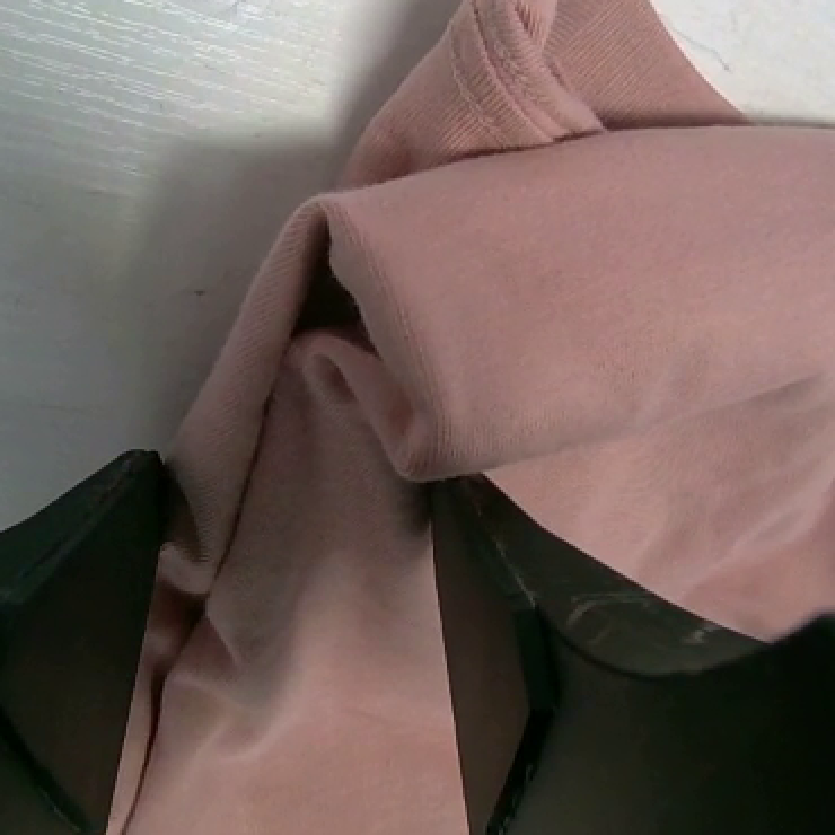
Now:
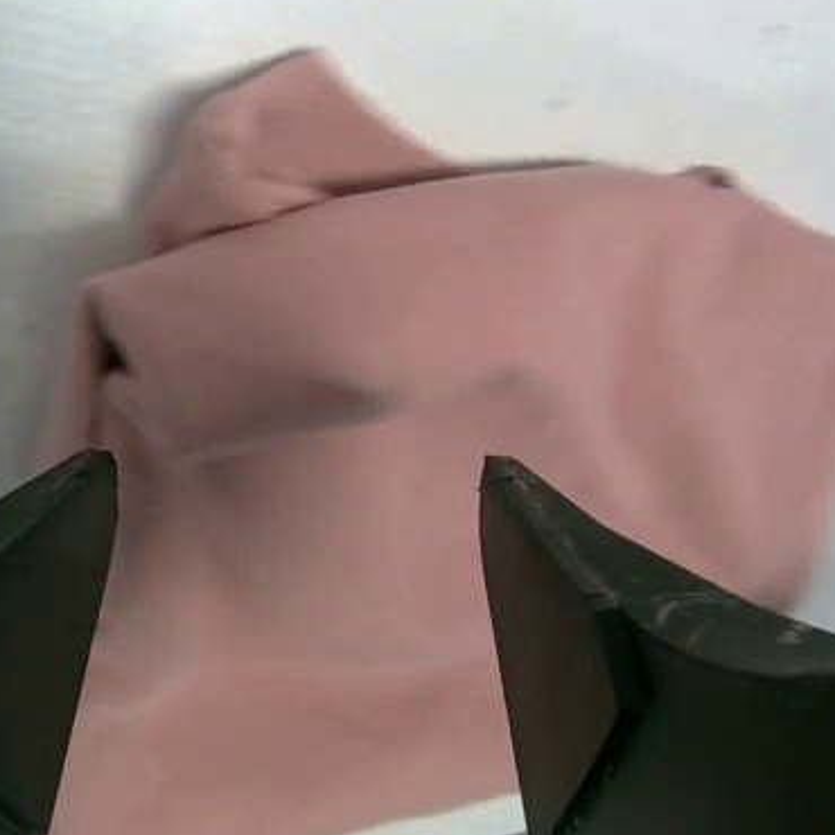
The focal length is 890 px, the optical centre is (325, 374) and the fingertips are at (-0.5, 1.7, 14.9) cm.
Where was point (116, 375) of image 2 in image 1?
[319, 335]
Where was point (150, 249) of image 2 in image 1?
[379, 173]
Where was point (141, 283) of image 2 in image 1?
[389, 208]
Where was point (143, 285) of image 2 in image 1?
[392, 211]
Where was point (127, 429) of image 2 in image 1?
[307, 409]
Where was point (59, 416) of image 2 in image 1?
[232, 383]
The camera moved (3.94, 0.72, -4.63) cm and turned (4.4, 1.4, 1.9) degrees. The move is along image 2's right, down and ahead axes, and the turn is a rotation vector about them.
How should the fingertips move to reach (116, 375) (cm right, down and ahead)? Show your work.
In image 1: (319, 335)
Lens distortion: small
With the camera's turn undone = (319, 335) rotated by (-4.4, -1.4, -1.9) degrees = (297, 404)
Shift in x = 297 - 116 = 181 px
Pixels from centre = 297 - 325 = -28 px
Depth = (focal length * move right - pixels from centre * move ahead) / shift = (890 * 3.94 - (-28) * (-4.63)) / 181 = (3506.6 - 129.64) / 181 = 3376.96 / 181 = 18.7 cm
Right of the camera = (x - centre x) * depth / focal length = (116 - 325) * 18.7 / 890 = -4.4 cm
Down from the camera = (y - centre y) * depth / focal length = (375 - 374) * 18.7 / 890 = 0.0 cm
From the fingertips = (right, down, depth) - fingertips = (-4.4, 0.0, 18.7) - (-0.5, 1.7, 14.9) = (-3.9, -1.7, 3.8) cm
Between the fingers? no
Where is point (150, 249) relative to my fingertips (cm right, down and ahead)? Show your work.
In image 1: (379, 173)
Lens distortion: small
With the camera's turn undone = (379, 173) rotated by (-4.4, -1.4, -1.9) degrees = (351, 243)
Shift in x = 351 - 150 = 201 px
Pixels from centre = 351 - 325 = 26 px
Depth = (focal length * move right - pixels from centre * move ahead) / shift = (890 * 3.94 - 26 * (-4.63)) / 201 = (3506.6 - (-120.38)) / 201 = 3626.98 / 201 = 18.0 cm
Right of the camera = (x - centre x) * depth / focal length = (150 - 325) * 18.0 / 890 = -3.5 cm
Down from the camera = (y - centre y) * depth / focal length = (249 - 374) * 18.0 / 890 = -2.5 cm
From the fingertips = (right, down, depth) - fingertips = (-3.5, -2.5, 18.0) - (-0.5, 1.7, 14.9) = (-3.0, -4.2, 3.1) cm
Between the fingers? no
